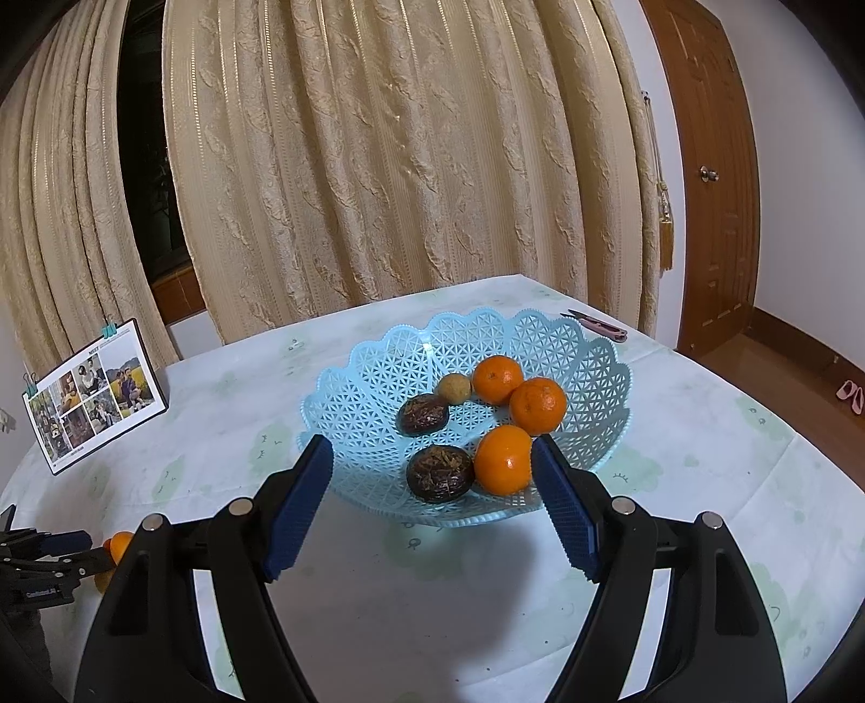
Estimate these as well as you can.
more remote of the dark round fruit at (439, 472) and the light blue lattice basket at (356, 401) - the light blue lattice basket
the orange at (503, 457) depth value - 170 mm
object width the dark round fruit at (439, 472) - 39 mm
